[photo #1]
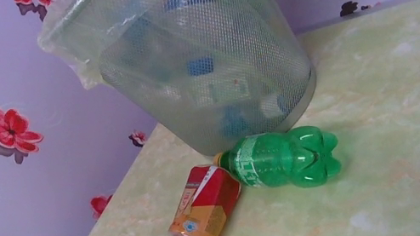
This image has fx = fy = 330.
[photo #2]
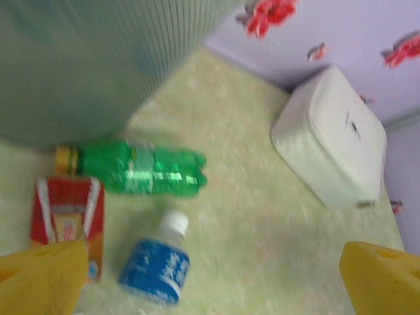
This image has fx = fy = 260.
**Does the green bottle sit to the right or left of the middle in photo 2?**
left

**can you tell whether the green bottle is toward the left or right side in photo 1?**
right

